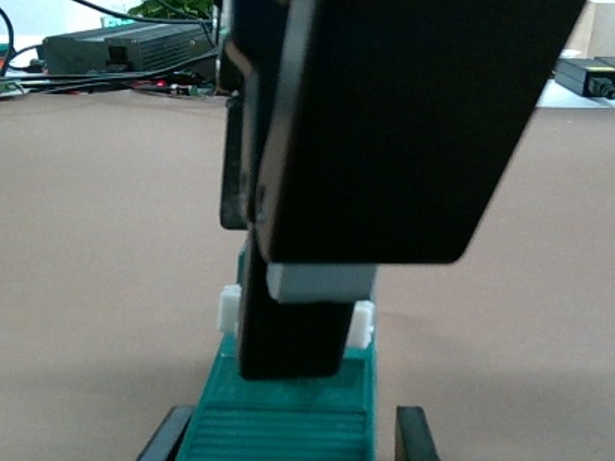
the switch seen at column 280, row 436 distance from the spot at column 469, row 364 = 9.4cm.
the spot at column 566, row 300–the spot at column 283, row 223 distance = 17.9cm.
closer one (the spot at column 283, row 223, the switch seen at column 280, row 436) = The spot at column 283, row 223.
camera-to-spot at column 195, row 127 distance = 51.6cm.
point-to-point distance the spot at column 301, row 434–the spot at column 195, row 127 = 42.0cm.
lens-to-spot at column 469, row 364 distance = 20.0cm.
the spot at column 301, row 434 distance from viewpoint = 13.0cm.
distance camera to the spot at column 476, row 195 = 10.3cm.
